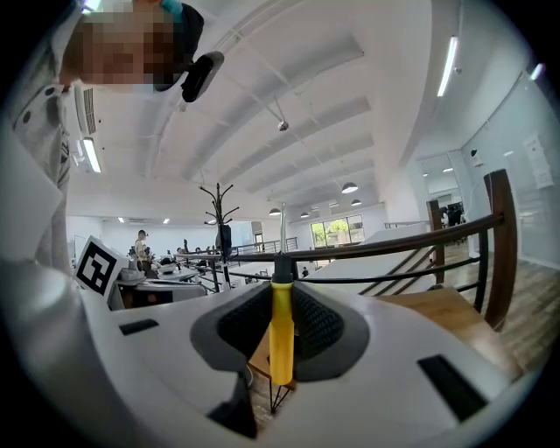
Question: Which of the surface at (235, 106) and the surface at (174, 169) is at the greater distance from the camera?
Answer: surface at (174, 169)

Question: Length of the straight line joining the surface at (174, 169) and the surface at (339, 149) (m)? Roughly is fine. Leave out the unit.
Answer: 5.6

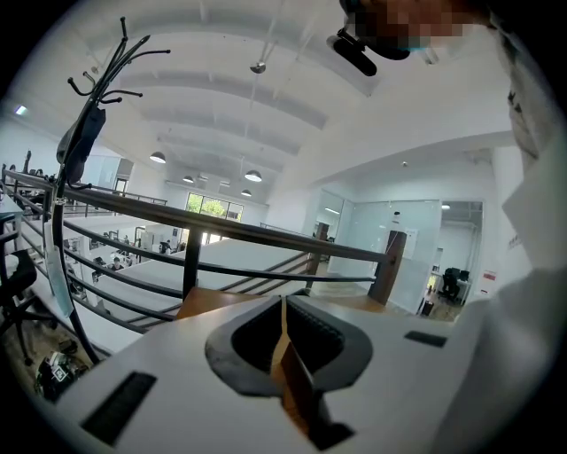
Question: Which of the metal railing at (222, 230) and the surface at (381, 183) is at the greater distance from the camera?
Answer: surface at (381, 183)

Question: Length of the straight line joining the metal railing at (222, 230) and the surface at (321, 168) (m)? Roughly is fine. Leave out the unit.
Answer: 2.7

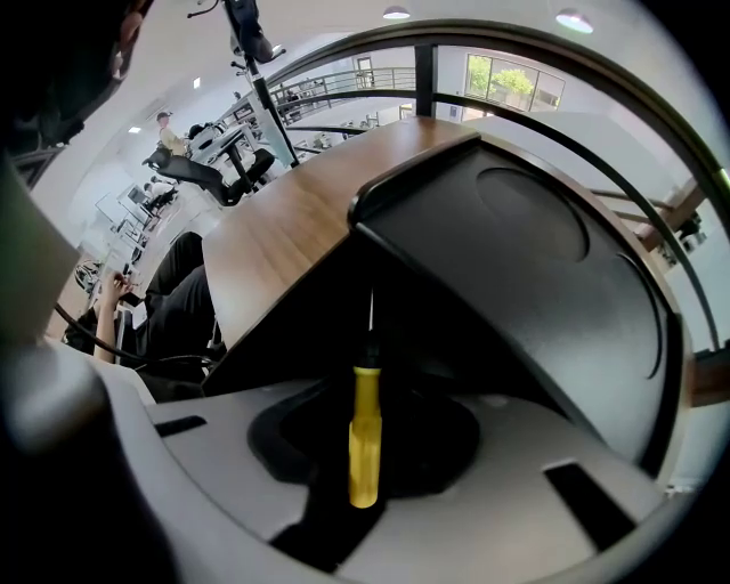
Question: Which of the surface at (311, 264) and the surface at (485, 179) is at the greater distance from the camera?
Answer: surface at (311, 264)

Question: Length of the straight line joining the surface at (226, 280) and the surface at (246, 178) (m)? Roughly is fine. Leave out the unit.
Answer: 1.4

